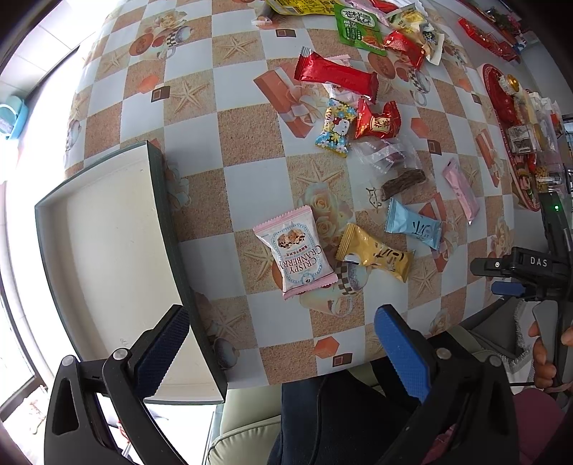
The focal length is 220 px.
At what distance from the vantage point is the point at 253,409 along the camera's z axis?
47.7cm

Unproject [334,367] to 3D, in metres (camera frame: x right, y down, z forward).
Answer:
(0.067, 0.159, 0.247)

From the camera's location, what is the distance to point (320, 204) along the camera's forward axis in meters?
0.223

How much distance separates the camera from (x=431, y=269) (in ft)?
0.800

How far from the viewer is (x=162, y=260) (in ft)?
0.686

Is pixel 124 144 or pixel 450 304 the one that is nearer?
pixel 124 144

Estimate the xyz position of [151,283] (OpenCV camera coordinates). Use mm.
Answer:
(-144, 43, 210)

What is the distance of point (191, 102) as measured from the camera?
0.197m

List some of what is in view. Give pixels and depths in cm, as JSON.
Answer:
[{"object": "white tray", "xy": [107, 272], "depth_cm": 20.2}]

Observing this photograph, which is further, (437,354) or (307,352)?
(307,352)

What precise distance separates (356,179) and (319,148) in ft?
0.169

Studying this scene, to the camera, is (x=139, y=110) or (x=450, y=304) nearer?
(x=139, y=110)

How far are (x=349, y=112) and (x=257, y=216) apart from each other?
0.154 meters

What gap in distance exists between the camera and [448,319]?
25.7cm

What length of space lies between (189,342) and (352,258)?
0.208m

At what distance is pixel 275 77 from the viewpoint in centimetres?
20.1

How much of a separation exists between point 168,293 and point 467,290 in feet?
1.397

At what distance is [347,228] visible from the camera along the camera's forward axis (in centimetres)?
22.5
